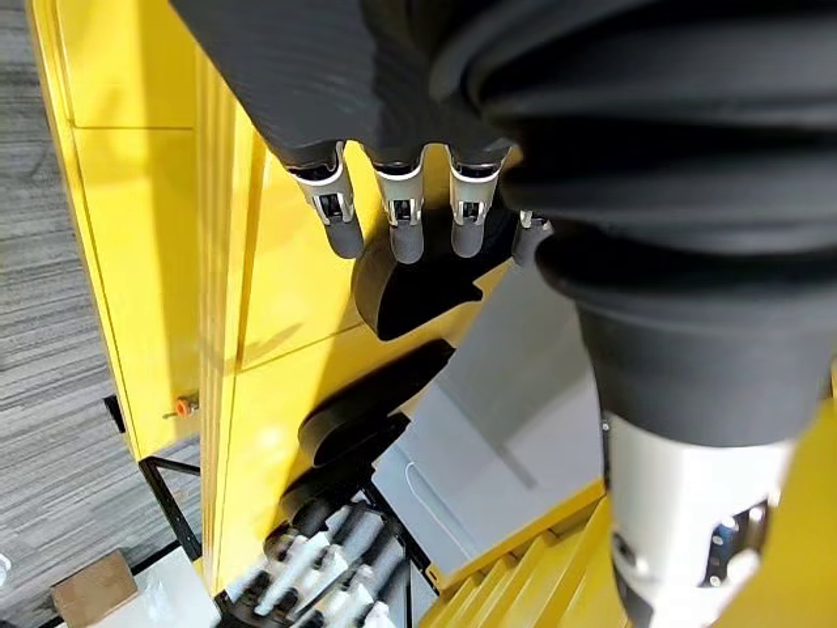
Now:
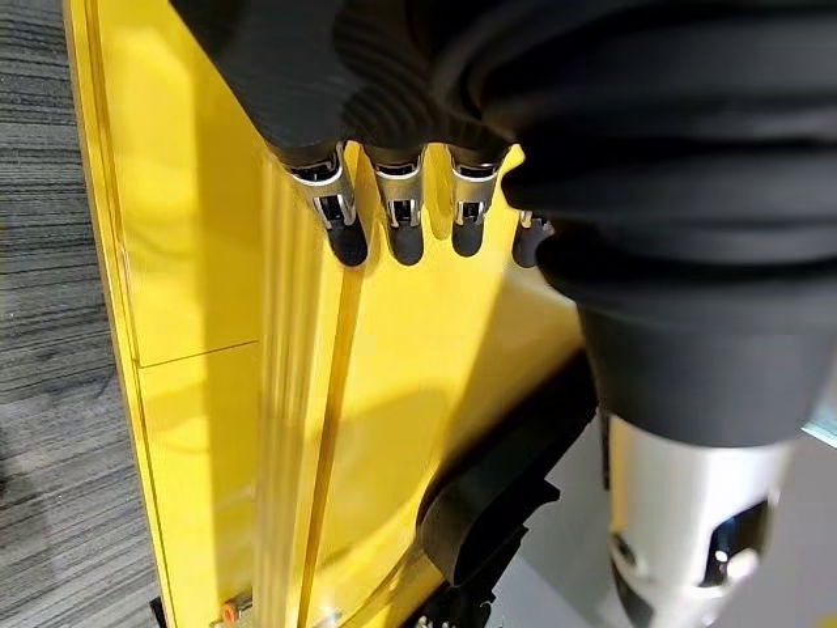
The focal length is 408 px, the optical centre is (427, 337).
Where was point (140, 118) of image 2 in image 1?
out of view
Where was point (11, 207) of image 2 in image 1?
out of view
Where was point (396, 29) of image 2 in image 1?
on the gripper
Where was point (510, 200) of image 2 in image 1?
on the gripper
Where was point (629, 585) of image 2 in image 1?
on the gripper
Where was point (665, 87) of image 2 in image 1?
on the gripper
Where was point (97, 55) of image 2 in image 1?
out of view
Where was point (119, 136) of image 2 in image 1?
out of view
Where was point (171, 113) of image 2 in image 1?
out of view
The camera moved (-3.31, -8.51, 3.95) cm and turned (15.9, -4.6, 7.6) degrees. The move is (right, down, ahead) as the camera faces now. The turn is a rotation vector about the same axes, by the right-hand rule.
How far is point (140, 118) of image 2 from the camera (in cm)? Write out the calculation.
In image 1: out of view, so can't triangulate
Depth by eye ≈ 40.7 cm
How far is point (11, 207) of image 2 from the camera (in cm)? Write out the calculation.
In image 1: out of view, so can't triangulate
Depth by eye ≈ 52.3 cm
